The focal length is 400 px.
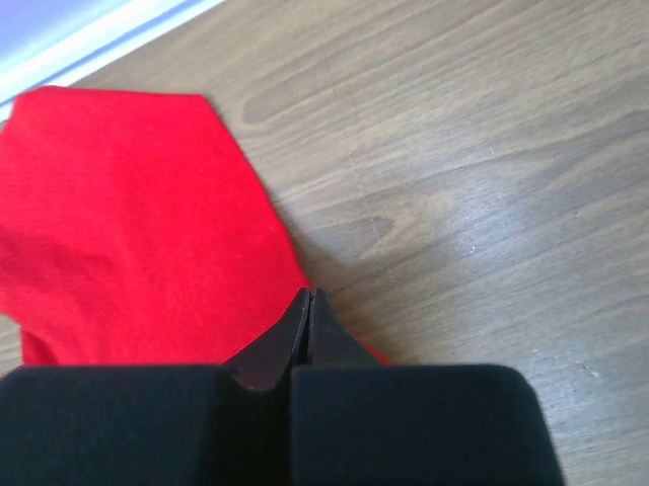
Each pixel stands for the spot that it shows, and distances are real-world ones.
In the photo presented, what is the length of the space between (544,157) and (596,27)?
2.21 inches

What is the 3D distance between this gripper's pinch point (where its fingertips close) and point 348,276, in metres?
0.041

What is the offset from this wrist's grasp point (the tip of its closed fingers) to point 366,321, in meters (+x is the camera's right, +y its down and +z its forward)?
(0.024, 0.016, 0.036)

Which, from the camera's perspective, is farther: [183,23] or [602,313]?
[183,23]

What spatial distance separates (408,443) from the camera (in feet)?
0.099

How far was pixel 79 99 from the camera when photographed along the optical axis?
0.214 meters

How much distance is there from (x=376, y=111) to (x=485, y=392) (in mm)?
167

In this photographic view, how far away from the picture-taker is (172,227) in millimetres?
205

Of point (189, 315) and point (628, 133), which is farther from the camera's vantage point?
point (189, 315)

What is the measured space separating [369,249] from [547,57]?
4.38 inches

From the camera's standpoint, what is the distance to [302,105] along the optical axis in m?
0.190

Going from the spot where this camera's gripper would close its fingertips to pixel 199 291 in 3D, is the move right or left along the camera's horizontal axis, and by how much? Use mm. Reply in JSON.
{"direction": "left", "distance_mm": 59}

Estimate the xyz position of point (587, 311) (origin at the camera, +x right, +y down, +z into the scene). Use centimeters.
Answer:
(10.9, 2.8, 16.5)

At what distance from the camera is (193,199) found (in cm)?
20.2

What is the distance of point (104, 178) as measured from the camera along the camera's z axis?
21.2 centimetres

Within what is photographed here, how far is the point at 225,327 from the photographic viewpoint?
20.0 cm

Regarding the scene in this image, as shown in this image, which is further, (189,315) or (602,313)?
(189,315)

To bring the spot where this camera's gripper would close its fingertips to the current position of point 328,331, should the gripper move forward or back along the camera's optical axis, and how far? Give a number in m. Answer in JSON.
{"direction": "back", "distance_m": 0.048}

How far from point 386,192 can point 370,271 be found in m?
0.037

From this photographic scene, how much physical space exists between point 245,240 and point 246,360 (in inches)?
4.68

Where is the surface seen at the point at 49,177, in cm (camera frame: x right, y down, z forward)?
(-15.6, -3.8, 22.0)

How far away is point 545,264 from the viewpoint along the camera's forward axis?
0.552 ft

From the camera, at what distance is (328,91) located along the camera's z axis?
18.7 cm

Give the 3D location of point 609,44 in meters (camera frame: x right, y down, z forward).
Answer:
(0.116, -0.083, 0.161)

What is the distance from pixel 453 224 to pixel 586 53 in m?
0.088
